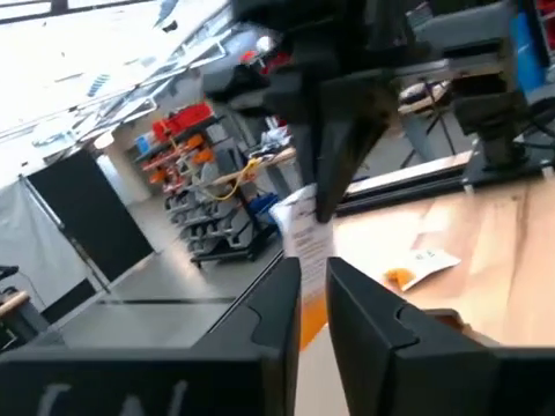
the spot at pixel (333, 390) vs the spot at pixel (253, 254) nearer = spot at pixel (333, 390)
the spot at pixel (454, 158) camera depth (meters) = 0.7
the spot at pixel (137, 234)–the spot at pixel (222, 170) distance (meters) = 2.4
distance the spot at pixel (331, 222) to the spot at pixel (454, 158) (meters) = 0.6
closest between the spot at pixel (137, 234) and the spot at pixel (222, 170) = spot at pixel (222, 170)
farther object (the spot at pixel (238, 251) | the spot at pixel (331, 222)) = spot at pixel (238, 251)
